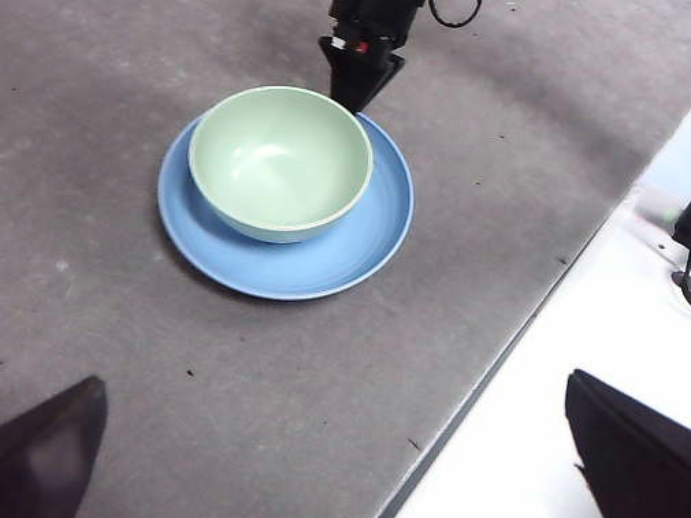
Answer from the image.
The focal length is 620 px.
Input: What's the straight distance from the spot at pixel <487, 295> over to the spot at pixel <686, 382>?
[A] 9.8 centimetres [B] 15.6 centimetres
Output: B
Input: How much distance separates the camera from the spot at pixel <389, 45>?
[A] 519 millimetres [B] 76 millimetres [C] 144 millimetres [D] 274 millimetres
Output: A
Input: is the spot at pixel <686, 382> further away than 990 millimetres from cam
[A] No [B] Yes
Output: A
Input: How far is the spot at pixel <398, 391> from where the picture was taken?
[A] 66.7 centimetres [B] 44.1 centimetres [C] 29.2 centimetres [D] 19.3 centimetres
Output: B
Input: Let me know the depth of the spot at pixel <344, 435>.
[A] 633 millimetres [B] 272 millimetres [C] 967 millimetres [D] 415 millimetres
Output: D
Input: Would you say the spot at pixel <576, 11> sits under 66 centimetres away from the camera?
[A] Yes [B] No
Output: B
